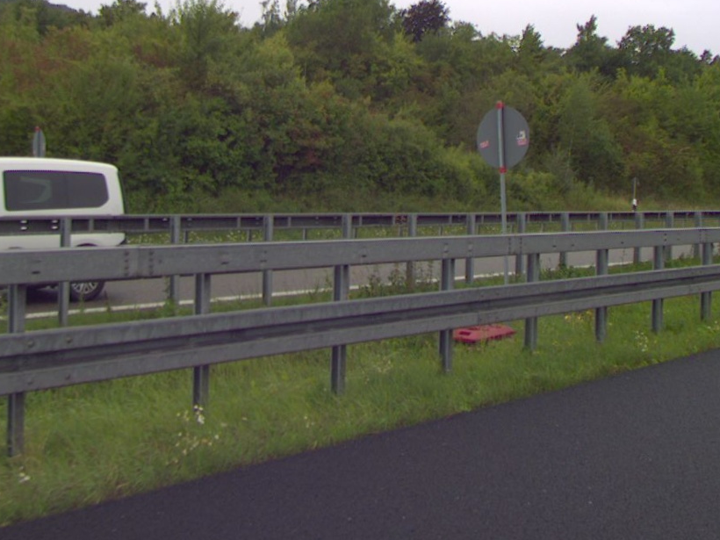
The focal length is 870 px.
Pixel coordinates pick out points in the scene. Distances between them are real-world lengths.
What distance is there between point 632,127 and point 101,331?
73.9m

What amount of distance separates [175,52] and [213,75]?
6.69 feet

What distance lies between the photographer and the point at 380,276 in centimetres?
1115

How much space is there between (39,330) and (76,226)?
1160 mm

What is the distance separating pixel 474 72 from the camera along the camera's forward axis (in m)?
73.8

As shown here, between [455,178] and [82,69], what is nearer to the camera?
[82,69]

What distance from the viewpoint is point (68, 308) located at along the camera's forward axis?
998cm

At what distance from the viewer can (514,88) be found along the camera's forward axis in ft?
210

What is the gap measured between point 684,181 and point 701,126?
21.2ft

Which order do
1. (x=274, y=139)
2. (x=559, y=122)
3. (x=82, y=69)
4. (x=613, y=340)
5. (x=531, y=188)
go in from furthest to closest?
(x=559, y=122) > (x=531, y=188) > (x=274, y=139) > (x=82, y=69) > (x=613, y=340)

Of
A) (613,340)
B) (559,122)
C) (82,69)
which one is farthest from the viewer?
(559,122)

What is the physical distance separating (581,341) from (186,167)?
18594 mm

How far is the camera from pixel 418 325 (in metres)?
6.79

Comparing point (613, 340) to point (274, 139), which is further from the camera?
point (274, 139)

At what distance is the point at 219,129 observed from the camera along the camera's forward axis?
25941 millimetres

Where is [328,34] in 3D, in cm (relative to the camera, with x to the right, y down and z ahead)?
(-252, -1812, 6881)

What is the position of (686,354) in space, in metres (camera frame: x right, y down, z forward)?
(3.16, 0.77, 9.01)

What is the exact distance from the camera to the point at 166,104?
2521 centimetres

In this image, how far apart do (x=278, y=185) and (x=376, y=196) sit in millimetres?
4324

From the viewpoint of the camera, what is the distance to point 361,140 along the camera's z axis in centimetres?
3095

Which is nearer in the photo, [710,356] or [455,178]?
[710,356]

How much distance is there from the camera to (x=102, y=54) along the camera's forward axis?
23901 millimetres

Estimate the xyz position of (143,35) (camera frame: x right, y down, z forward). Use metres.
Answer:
(-8.11, -8.45, 31.57)
